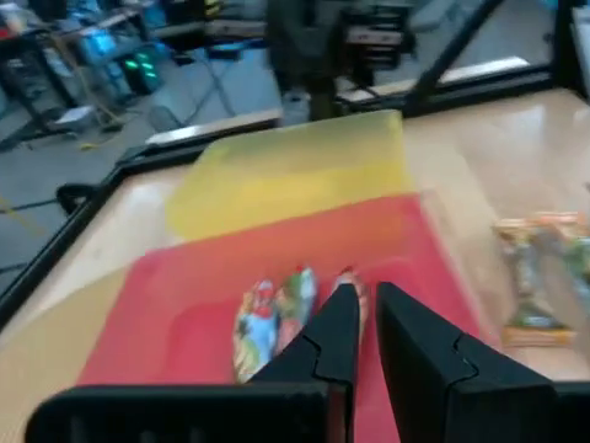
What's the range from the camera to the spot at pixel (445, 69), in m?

approx. 0.585 m

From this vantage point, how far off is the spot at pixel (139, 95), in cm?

approx. 444.2 cm

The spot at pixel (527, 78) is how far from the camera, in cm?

approx. 58.3 cm

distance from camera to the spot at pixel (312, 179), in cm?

approx. 50.5 cm

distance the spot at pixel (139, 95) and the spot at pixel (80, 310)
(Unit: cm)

approx. 449.7 cm

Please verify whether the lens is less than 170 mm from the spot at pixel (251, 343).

no

